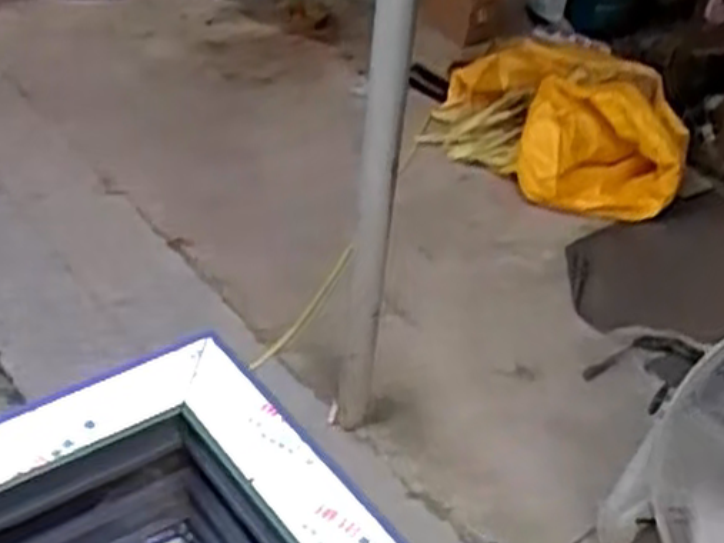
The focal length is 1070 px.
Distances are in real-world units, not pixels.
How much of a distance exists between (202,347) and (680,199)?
2153 millimetres

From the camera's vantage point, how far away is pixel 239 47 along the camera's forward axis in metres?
2.786

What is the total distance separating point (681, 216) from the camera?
2446 mm

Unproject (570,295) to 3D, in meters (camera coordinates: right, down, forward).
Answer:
(0.408, 0.051, 2.227)

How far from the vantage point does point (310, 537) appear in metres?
0.411

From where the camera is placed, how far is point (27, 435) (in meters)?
0.437

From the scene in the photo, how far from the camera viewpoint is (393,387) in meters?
1.914

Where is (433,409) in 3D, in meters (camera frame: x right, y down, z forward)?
(0.120, 0.245, 1.911)

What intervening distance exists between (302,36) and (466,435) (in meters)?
1.366

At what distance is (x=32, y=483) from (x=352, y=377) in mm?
1484

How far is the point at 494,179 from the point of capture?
2.498 meters

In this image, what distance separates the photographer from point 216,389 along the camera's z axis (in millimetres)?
470

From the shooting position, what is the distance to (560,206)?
240.0 centimetres

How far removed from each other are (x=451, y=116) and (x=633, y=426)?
37.22 inches

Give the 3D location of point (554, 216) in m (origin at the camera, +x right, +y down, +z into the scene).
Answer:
(0.402, -0.114, 2.381)

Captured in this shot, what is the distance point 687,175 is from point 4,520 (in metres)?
2.300

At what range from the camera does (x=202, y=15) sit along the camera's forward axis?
288.2 cm

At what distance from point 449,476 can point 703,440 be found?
0.409 meters
